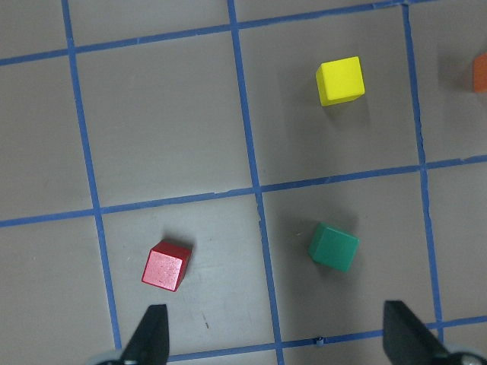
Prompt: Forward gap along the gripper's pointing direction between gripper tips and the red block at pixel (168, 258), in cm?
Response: Approx. 30.7 cm

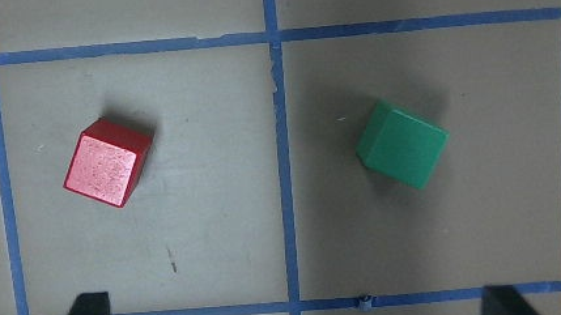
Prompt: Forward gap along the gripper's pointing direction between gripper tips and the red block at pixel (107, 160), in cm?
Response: Approx. 30.2 cm

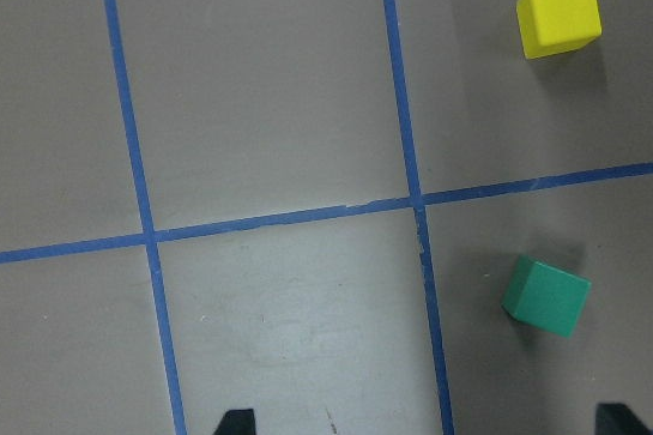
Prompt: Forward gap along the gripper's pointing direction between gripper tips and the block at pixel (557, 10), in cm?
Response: Approx. 29.2 cm

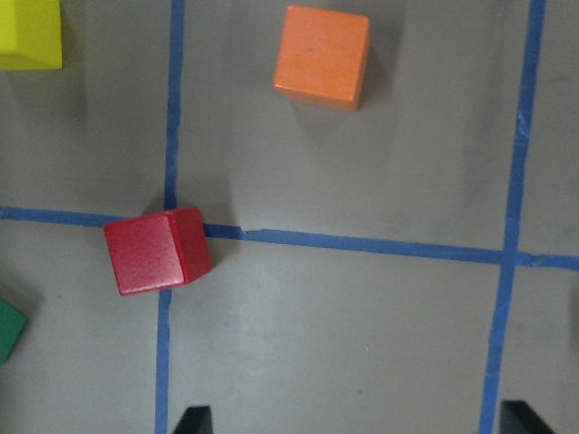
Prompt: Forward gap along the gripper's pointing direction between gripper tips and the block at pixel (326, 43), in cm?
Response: Approx. 13.4 cm

